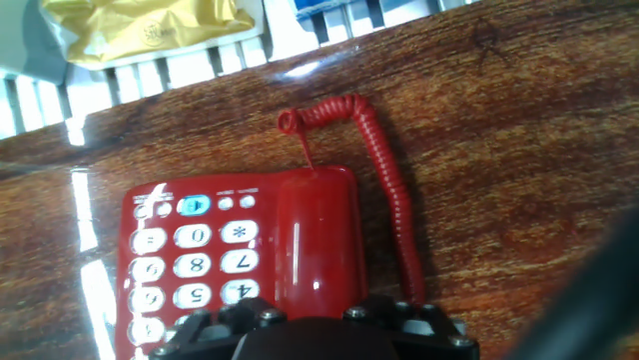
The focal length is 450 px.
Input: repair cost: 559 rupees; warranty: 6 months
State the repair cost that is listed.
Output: 559 rupees
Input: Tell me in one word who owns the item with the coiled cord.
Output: Unknown
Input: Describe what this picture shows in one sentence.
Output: A red corded telephone with white buttons lies upside down to the camera on a glossy wood-grain surface, with a shiny gold packet near the top and a dark gripper at the bottom.
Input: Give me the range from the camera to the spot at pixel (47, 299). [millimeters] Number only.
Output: 336
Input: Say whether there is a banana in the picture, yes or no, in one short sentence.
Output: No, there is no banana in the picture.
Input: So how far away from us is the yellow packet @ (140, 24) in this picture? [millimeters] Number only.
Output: 301
